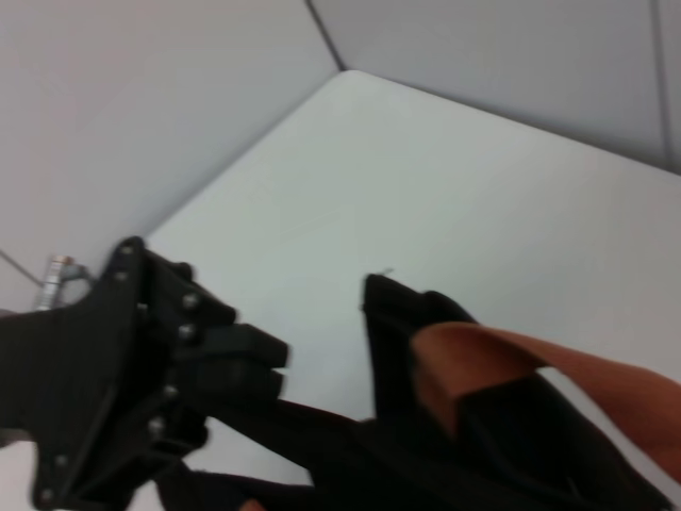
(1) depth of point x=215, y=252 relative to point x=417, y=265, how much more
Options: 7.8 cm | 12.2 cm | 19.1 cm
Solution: 12.2 cm
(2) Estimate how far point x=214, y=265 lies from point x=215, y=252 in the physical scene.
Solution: 1.7 cm
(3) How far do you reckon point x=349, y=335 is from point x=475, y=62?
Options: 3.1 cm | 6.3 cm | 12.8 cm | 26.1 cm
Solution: 26.1 cm
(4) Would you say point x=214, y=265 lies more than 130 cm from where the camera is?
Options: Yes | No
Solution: No
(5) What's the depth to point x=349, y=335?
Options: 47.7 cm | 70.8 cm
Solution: 47.7 cm
